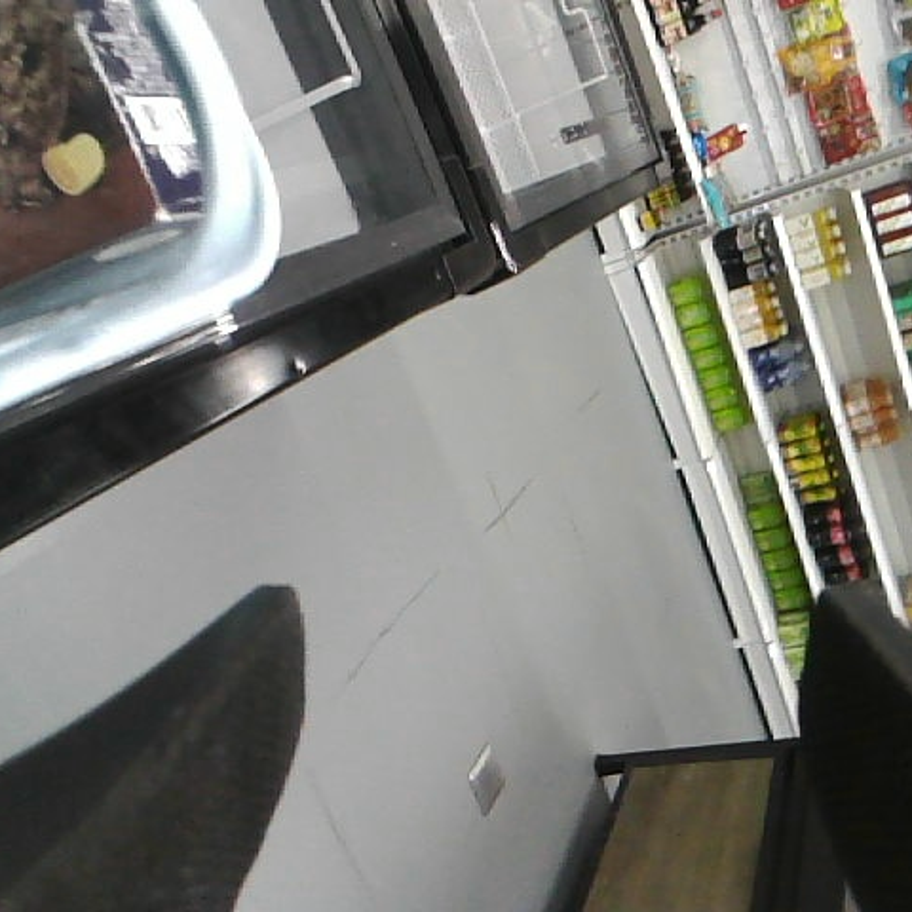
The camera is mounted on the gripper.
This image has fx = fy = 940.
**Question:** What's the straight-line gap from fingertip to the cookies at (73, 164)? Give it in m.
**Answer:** ~0.271m

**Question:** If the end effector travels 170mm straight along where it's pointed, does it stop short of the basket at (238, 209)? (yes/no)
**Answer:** Yes

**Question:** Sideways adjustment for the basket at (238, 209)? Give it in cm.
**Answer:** Left 11.3cm

